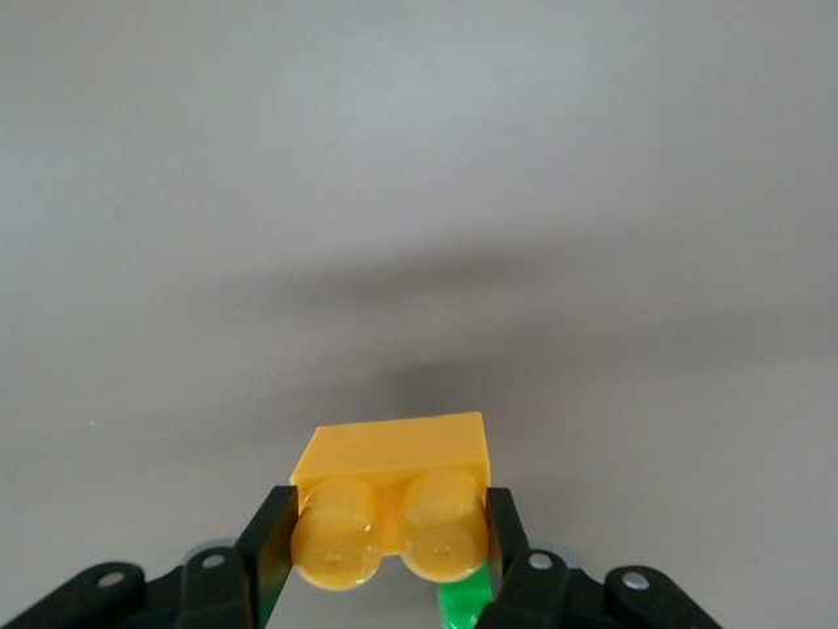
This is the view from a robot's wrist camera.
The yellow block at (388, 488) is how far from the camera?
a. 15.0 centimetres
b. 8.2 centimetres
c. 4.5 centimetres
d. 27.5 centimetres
a.
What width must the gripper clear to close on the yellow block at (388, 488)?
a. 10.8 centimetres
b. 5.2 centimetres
b.
